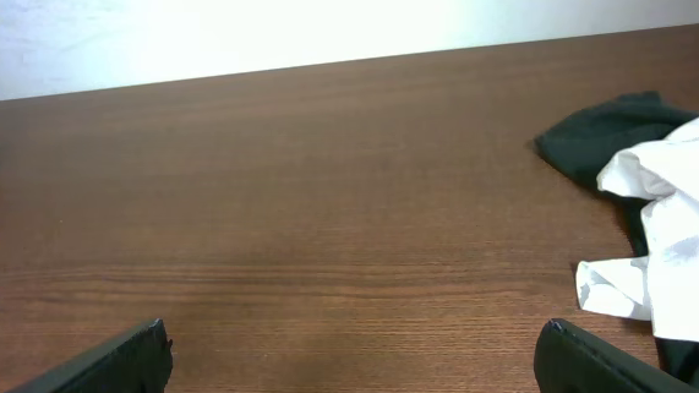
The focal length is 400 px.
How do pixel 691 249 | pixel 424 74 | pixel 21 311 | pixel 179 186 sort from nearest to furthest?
1. pixel 691 249
2. pixel 21 311
3. pixel 179 186
4. pixel 424 74

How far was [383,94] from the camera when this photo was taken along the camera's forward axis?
1.637 feet

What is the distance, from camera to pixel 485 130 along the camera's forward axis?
1.342ft

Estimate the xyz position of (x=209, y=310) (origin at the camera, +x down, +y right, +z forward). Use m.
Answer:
(0.083, -0.101, 0.289)

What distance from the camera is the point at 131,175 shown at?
44.1 centimetres

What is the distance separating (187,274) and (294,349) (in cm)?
11.8

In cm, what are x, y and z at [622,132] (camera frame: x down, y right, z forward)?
(-5.8, 24.9, 35.6)

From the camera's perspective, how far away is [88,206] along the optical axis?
408 mm

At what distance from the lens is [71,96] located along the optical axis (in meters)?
0.65

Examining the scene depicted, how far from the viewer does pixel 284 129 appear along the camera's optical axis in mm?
470

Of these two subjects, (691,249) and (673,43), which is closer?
(691,249)

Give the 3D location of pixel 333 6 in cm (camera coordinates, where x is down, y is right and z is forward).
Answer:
(-26.3, -2.2, 54.5)

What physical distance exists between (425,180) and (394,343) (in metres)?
0.16

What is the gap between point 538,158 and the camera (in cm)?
36.3

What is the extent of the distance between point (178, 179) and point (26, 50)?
16.69 inches

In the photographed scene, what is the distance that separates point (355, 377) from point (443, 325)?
6.5cm

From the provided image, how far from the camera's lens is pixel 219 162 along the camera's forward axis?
434mm

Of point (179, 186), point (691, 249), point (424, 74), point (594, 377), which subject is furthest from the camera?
point (424, 74)

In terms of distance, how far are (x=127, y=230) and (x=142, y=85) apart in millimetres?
367

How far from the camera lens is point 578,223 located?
299 millimetres

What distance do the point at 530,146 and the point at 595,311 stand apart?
181mm

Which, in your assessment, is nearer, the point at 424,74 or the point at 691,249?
the point at 691,249

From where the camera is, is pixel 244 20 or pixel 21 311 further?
pixel 244 20
